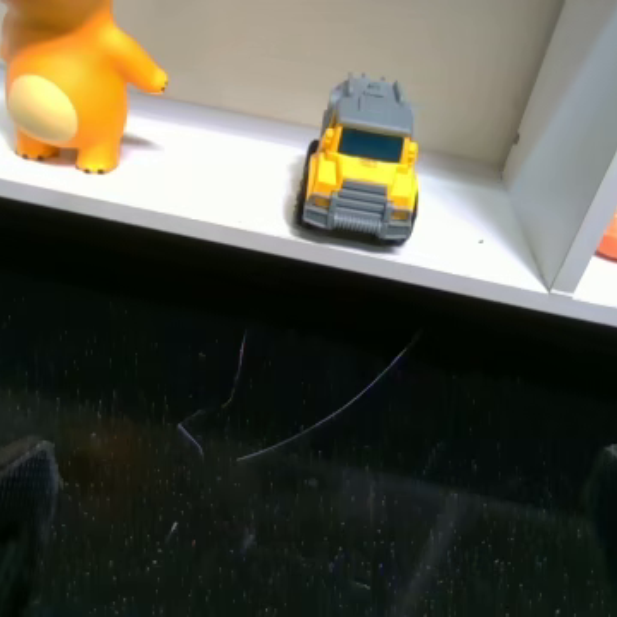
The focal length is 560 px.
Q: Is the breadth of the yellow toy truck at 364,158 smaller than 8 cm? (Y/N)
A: Y
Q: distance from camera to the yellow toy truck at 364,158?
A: That's 283 mm.
